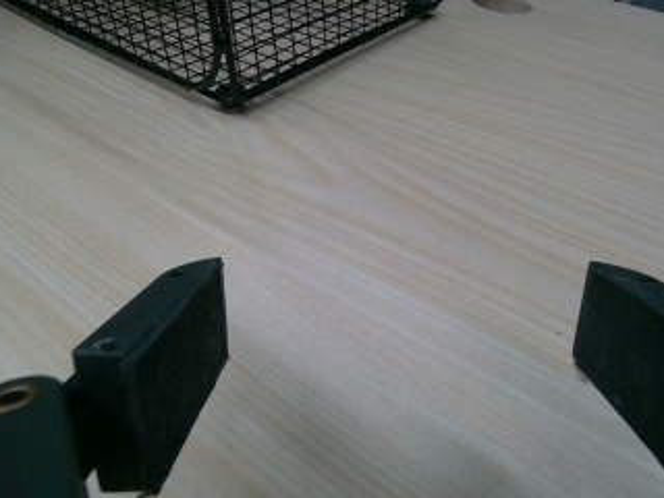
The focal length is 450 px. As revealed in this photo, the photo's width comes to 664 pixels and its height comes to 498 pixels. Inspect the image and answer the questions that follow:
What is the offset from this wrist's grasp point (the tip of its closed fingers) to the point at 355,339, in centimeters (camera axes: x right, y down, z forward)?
(-0.8, 2.1, 2.6)

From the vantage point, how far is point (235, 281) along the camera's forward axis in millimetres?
153

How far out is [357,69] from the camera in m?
0.257

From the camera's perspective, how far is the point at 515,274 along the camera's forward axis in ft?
0.511

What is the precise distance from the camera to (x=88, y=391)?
6.3 centimetres

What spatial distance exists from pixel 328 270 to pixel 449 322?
4.4 centimetres

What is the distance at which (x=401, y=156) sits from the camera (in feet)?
0.662

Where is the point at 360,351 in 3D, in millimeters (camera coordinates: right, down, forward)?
(9, 31, 135)

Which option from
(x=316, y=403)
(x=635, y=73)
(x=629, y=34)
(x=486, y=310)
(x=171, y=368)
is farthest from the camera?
(x=629, y=34)

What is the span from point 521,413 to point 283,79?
191 millimetres

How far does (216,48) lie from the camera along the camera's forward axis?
0.203 meters

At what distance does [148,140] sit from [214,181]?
0.044 metres

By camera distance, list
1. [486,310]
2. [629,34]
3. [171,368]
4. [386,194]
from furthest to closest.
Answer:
[629,34] → [386,194] → [486,310] → [171,368]

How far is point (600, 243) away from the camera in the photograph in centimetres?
16.6

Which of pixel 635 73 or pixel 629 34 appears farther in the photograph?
pixel 629 34

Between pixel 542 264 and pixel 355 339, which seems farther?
pixel 542 264

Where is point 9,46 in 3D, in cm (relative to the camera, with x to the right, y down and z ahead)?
(-18.3, -11.5, 26.5)

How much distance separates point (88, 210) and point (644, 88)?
0.295m

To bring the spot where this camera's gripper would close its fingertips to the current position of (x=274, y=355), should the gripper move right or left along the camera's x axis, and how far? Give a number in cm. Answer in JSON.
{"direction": "left", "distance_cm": 3.1}

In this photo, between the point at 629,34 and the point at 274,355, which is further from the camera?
the point at 629,34

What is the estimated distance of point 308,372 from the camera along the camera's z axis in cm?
13.0

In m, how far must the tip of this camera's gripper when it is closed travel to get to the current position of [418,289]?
0.042

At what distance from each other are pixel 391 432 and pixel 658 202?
0.155 metres

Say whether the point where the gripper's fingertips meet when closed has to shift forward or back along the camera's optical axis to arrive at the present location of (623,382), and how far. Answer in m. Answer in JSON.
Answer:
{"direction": "back", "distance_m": 0.034}

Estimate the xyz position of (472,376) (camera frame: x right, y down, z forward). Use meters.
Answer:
(0.041, 0.037, 0.129)

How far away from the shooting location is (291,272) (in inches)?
6.11

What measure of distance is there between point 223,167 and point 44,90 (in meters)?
0.116
